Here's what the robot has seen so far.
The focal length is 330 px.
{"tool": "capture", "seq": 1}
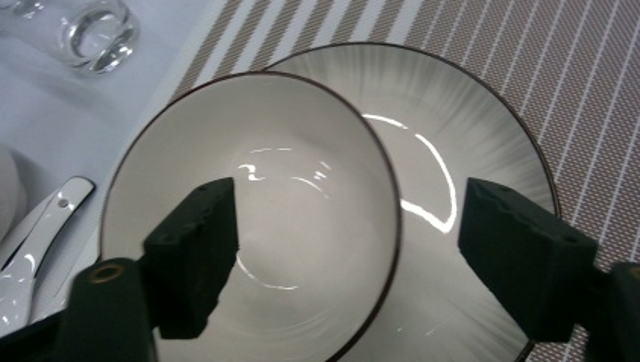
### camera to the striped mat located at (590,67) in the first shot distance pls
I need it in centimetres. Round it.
17 cm

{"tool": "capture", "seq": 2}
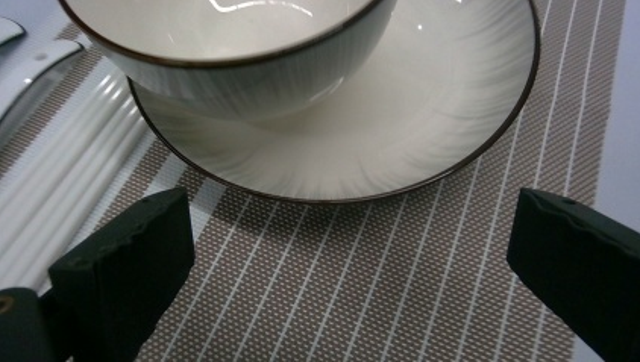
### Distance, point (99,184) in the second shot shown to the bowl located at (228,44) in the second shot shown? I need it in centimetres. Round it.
9 cm

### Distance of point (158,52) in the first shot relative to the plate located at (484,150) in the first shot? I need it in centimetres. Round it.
23 cm

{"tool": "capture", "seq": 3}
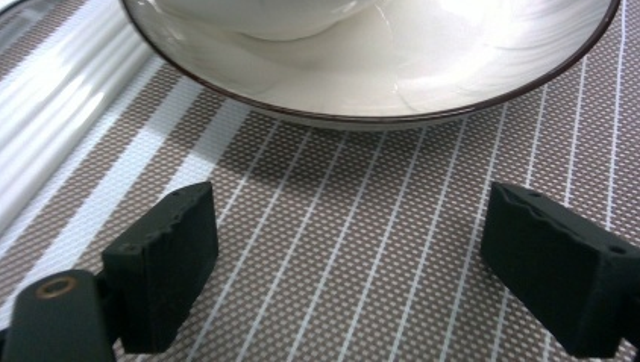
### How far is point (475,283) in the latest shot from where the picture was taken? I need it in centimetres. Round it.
10 cm

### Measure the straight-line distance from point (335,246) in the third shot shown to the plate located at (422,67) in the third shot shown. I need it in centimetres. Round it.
7 cm

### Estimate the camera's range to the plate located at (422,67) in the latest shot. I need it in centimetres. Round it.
12 cm

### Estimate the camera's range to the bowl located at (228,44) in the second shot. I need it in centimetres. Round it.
17 cm

